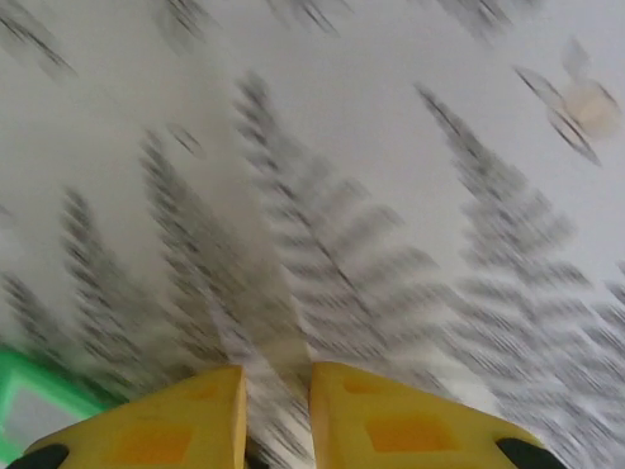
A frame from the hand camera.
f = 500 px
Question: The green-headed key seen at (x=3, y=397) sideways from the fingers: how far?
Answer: left by 54 millimetres

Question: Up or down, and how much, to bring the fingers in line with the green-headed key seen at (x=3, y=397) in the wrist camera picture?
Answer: down by 3 millimetres

